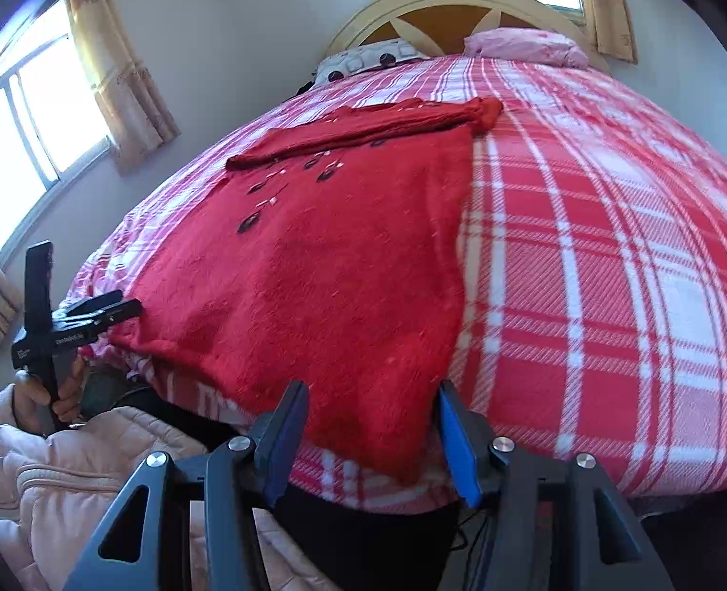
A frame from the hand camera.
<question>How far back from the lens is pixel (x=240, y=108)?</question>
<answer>1.626m.</answer>
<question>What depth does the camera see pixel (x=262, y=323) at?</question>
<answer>0.167m.</answer>
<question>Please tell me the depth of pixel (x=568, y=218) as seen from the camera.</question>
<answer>0.146m.</answer>
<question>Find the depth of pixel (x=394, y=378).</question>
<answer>0.119m.</answer>
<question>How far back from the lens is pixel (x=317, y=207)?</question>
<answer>0.228m.</answer>
